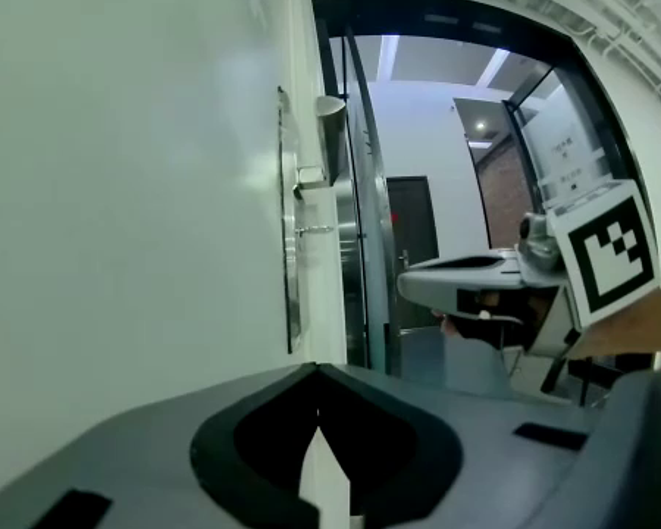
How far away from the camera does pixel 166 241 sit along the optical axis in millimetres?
71

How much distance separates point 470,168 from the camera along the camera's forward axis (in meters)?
3.157

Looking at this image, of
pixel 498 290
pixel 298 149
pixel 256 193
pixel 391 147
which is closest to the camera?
pixel 498 290

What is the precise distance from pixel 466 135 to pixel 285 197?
442.5cm

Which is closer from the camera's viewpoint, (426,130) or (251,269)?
(251,269)

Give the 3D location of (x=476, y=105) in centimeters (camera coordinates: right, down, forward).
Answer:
(285.3, -297.9, 325.0)

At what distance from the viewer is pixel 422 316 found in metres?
3.049

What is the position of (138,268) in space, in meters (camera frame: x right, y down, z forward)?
(-0.061, 0.002, 0.057)

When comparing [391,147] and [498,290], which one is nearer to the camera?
[498,290]

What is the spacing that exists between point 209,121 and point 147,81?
0.150ft

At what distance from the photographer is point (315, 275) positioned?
308mm

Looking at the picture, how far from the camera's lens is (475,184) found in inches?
123.57

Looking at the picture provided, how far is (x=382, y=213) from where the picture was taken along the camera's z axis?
2.107 feet

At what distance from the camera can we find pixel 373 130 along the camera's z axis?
0.688 m

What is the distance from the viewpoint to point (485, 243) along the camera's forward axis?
3076 mm

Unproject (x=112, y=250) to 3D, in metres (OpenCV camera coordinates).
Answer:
(-0.062, -0.003, 0.047)

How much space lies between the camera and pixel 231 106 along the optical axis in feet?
0.385

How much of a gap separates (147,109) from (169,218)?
0.042 metres

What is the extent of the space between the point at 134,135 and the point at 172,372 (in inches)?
3.36

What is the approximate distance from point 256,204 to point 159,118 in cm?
10.2

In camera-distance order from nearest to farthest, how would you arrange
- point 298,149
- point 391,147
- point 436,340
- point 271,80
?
point 271,80 → point 298,149 → point 436,340 → point 391,147

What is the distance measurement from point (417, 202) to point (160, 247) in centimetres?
349.4

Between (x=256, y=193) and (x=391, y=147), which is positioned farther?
(x=391, y=147)
